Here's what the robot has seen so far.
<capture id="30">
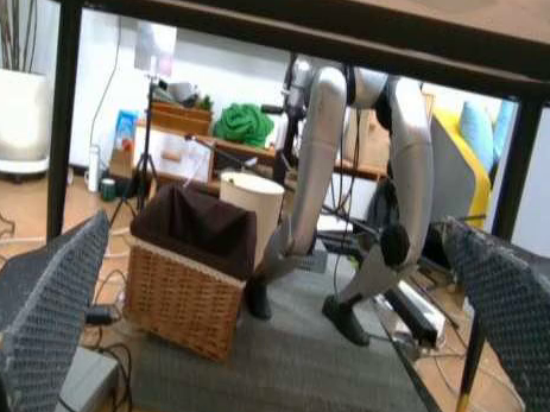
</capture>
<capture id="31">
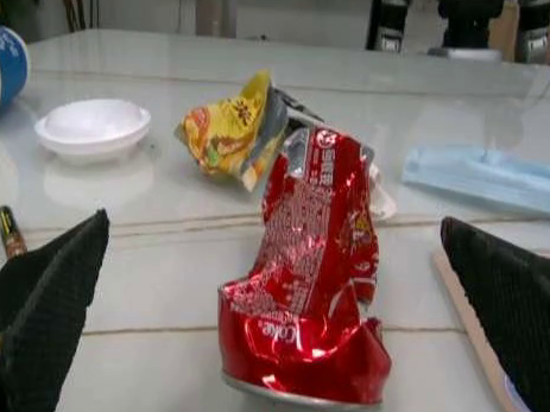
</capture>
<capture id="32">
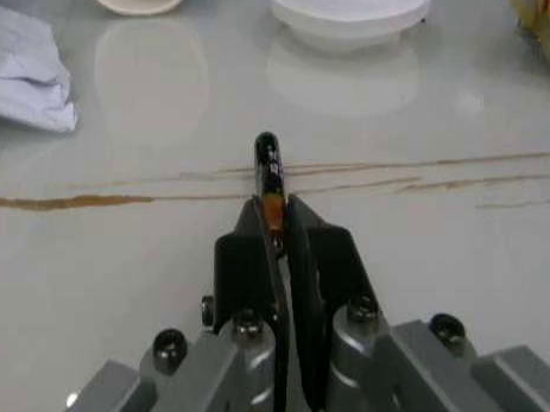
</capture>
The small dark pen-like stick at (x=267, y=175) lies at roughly 0.5 feet from the camera.
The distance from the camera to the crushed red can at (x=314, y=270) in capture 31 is 0.5 feet.
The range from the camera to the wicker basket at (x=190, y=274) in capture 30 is 3.1 feet.
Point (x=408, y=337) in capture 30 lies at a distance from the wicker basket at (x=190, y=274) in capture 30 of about 2.8 feet.
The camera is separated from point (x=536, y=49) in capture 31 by 3.0 feet.
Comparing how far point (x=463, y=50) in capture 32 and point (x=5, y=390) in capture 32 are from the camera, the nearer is point (x=5, y=390) in capture 32.
